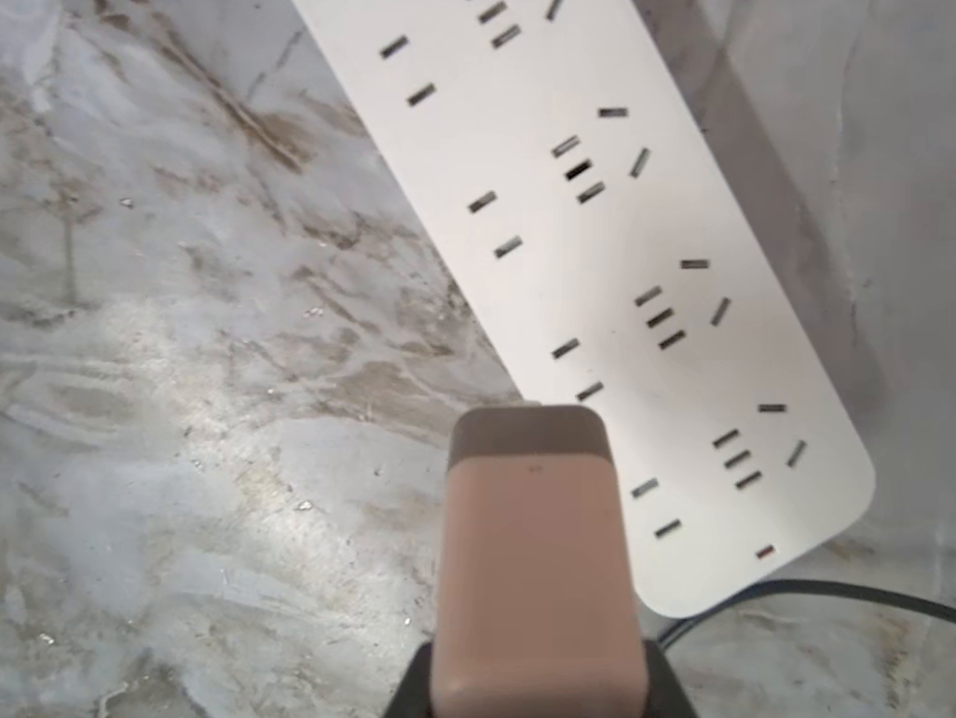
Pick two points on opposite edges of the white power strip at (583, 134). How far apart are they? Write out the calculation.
True size ≈ 7.3 cm
Edges: (424, 228), (675, 82)
Size in the image = √((675 - 424)² + (228 - 82)²) = 290 px
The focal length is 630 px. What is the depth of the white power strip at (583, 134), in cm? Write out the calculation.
Distance = focal length × true size / size in the image = 630 × 7.3 / 290 = 15.9 cm
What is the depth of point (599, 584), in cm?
7.4
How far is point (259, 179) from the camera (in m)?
0.19
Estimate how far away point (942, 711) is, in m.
0.21
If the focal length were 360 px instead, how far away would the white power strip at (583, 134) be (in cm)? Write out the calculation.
Distance = focal length × true size / size in the image = 360 × 7.3 / 290 = 9.1 cm
